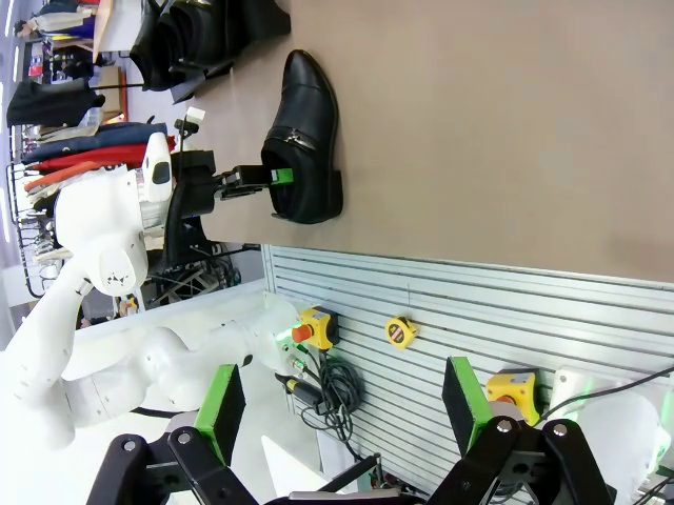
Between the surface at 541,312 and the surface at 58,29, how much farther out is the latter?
2572 millimeters
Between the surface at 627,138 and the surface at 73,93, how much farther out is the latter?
1205 millimeters
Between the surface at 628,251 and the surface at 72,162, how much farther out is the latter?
1138 millimeters
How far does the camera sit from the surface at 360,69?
489 millimeters
